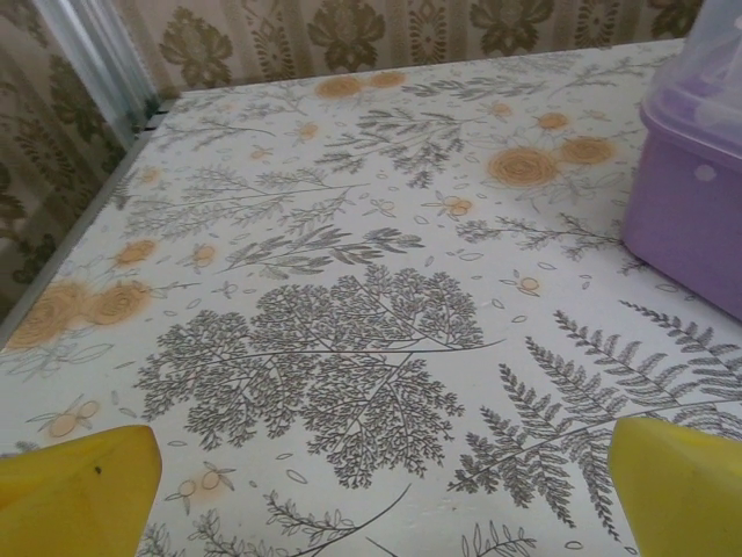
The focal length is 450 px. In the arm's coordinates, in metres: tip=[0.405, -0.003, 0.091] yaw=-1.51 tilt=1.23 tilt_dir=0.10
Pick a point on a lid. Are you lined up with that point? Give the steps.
Lid: at (693, 98)
Going straight down, the gripper lands at: (411, 543)
Error right in the image ≈ 0.115 m
Error up in the image ≈ 0.116 m
Image right, in the arm's axes = (cos(yaw), sin(yaw)) = (cos(-1.51), sin(-1.51)) = (0.061, -0.998)
Image up, in the arm's axes = (-sin(yaw), cos(yaw)) = (0.998, 0.061)
Move = error right × image right + error up × image up = 0.115 × (0.061, -0.998) + 0.116 × (0.998, 0.061) = (0.123, -0.108) m
Goal = tip + move = (0.405, -0.003) + (0.123, -0.108) = (0.528, -0.111) m
Distance to move = √(0.123² + (-0.108)²) = 0.164 m
Lined up (within 0.02 m)? 0.164 ≥ 0.02, so no
